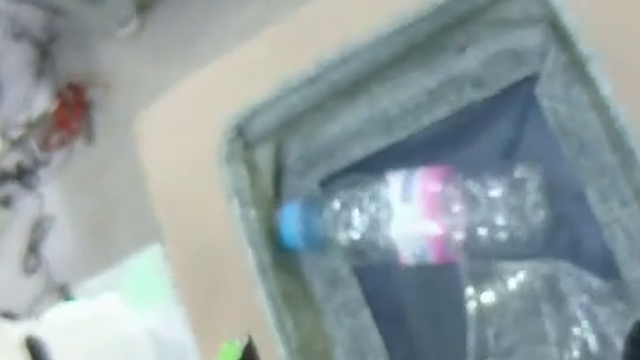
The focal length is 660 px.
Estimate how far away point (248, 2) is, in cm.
159.5
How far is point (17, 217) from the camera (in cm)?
169.6
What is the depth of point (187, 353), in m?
0.612
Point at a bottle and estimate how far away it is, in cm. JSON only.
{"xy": [431, 215], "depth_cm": 36.7}
